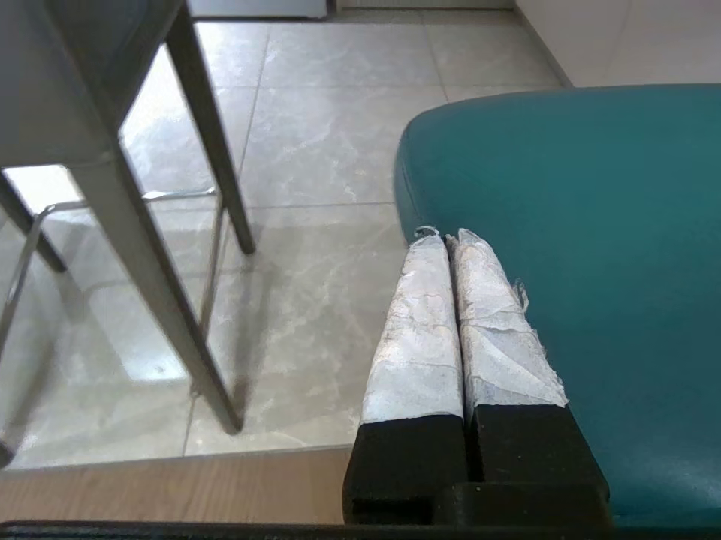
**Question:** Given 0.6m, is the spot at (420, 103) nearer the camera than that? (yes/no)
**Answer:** no

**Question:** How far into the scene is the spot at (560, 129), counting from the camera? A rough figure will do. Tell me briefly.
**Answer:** 0.3m from the camera.

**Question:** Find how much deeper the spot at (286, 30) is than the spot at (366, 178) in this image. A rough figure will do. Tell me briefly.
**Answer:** 0.6m more distance.

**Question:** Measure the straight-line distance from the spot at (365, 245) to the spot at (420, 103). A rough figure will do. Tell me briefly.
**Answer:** Roughly 0.7m.

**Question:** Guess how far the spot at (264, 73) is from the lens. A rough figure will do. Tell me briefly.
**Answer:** It's roughly 1.7m from the lens.

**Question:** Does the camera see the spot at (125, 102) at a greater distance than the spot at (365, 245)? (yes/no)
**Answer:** no

